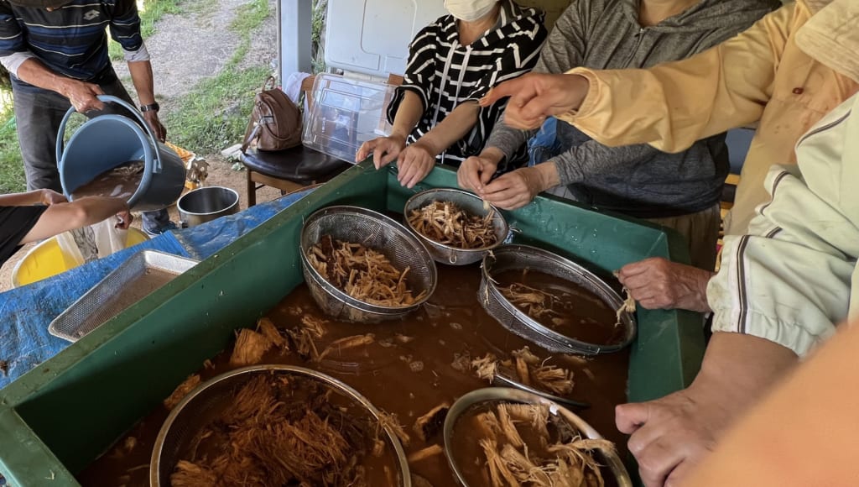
Estimate the physical length of the yellow plastic bowl at [55, 259] from the picture. Use m. Tell me briefly.
About 0.34 m.
I'd like to know the width of the blue plastic bucket. Use m. Tell me briefly.
0.29 m or so.
Depth to the blue plastic bucket, please. Use m. Tell me briefly.
Looks like 1.65 m.
Tell me the distance between the camera and the yellow plastic bowl at [55, 259]. Use m. Answer in a sentence.
It's roughly 1.45 m from the lens.
